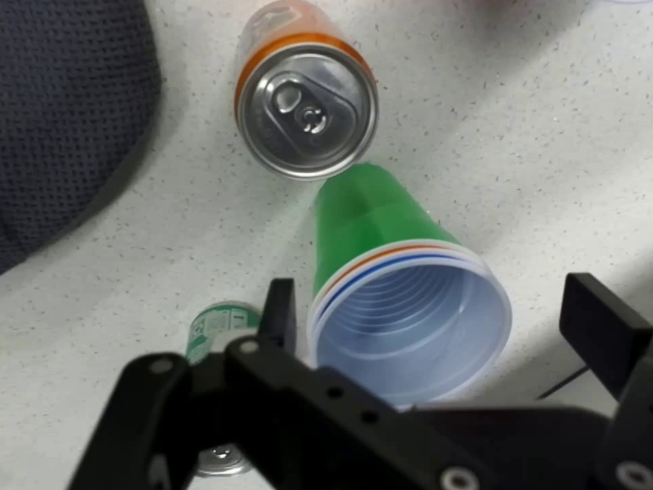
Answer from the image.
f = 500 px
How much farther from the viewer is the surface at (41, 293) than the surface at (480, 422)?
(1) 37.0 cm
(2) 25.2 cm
2
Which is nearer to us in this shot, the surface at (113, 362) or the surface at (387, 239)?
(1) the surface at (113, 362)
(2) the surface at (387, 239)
2
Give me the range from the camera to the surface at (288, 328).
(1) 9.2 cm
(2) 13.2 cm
2
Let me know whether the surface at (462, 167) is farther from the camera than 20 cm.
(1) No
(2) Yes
2
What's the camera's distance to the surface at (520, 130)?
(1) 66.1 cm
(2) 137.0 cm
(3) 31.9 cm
3
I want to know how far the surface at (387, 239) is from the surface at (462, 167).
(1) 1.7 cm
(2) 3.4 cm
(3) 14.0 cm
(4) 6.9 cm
3
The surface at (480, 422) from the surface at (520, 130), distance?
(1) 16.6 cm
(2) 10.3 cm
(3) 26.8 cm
3
